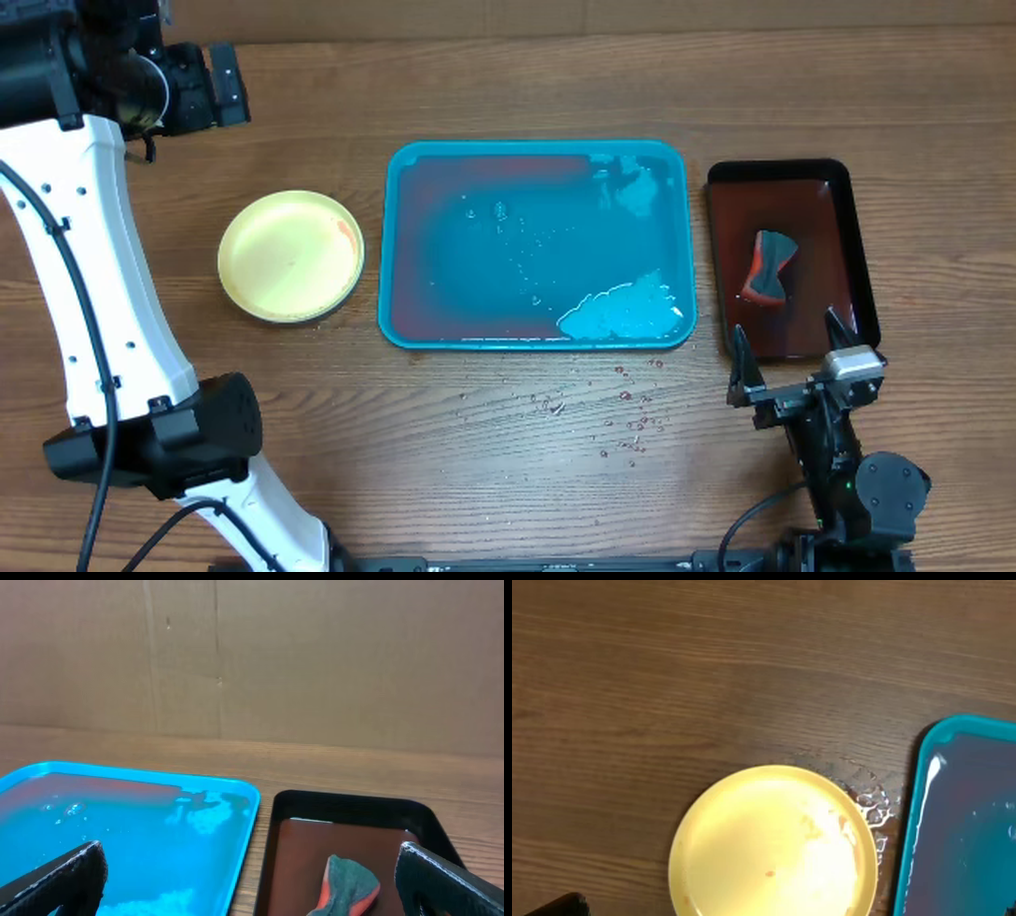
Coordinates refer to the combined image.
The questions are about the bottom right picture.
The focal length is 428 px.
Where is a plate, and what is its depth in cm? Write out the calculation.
Pixel: (774, 866)
Endpoints: (668, 871), (877, 871)
Size in the image = 877 - 668 = 209 px
Physical size ~ 19.2 cm
Depth = focal length * physical size / size in the image = 428 * 19.2 / 209 = 39.3 cm
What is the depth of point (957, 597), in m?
0.450
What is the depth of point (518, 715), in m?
0.409
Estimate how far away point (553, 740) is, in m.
0.409
